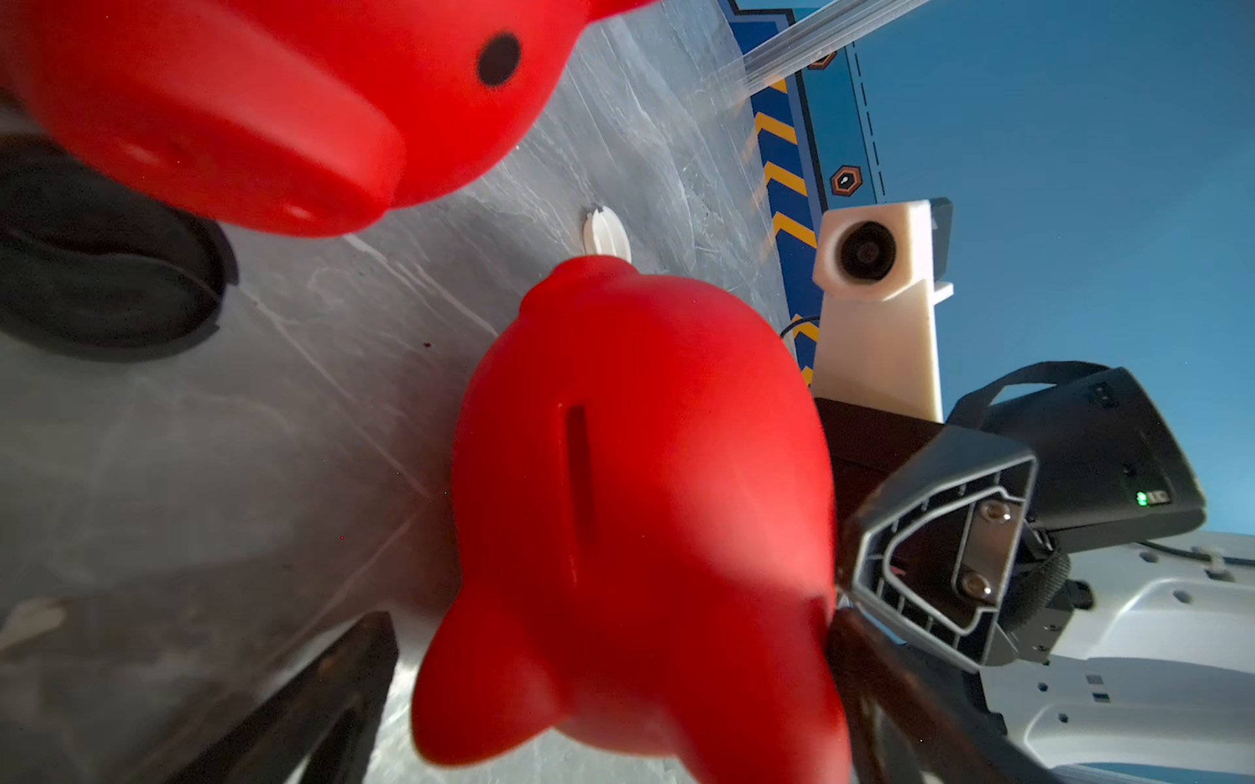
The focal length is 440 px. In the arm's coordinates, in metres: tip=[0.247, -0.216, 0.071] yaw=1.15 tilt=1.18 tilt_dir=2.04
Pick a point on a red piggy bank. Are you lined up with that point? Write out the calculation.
Red piggy bank: at (634, 624)
Spot straight below the gripper: (614, 633)
Error right in the picture ≈ -0.008 m (as if seen from straight overhead; perspective puts the point's pixel right of the landing spot)
Error up in the picture ≈ 0.003 m
Picture right, in the arm's axes = (cos(yaw), sin(yaw)) = (cos(1.15), sin(1.15)) = (0.408, 0.913)
Picture up, in the arm's axes = (-sin(yaw), cos(yaw)) = (-0.913, 0.408)
Move = error right * picture right + error up * picture up = -0.008 * (0.408, 0.913) + 0.003 * (-0.913, 0.408) = (-0.006, -0.006) m
New position = tip + move = (0.247, -0.216) + (-0.006, -0.006) = (0.241, -0.222) m
Distance to move = sqrt((-0.006)^2 + (-0.006)^2) = 0.008 m
Lined up (within 0.02 m)? 0.008 < 0.02, so yes
